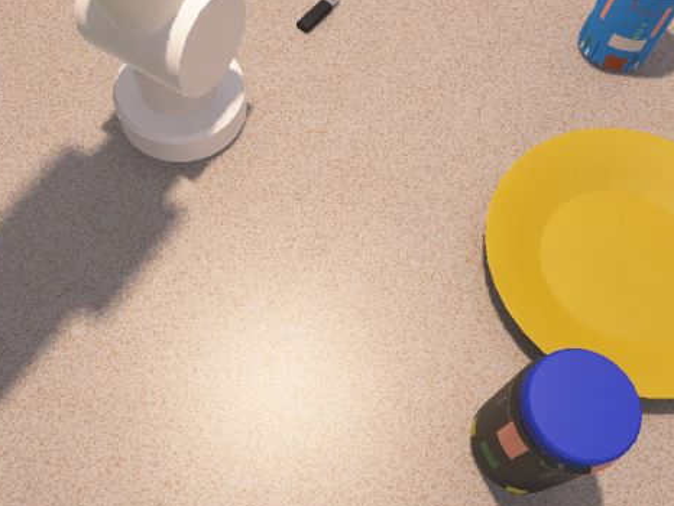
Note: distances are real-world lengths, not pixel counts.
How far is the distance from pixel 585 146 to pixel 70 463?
464 mm

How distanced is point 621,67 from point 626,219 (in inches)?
5.86

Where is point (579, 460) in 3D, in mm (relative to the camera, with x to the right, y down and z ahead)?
(127, 109, 380)

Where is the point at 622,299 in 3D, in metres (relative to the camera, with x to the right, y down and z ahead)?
(0.217, 0.036, 0.552)

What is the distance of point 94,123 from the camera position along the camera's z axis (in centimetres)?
59.6

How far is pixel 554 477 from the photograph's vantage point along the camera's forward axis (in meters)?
0.41

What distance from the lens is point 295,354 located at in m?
0.52

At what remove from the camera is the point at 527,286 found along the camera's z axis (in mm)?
544

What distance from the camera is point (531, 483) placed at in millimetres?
446

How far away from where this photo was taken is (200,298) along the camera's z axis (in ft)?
1.76

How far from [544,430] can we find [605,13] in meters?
0.39

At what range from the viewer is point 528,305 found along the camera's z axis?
53.3cm

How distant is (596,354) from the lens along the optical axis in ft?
1.32

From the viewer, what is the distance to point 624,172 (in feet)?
1.95

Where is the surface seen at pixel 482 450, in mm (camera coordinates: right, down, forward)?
(95, 130, 473)
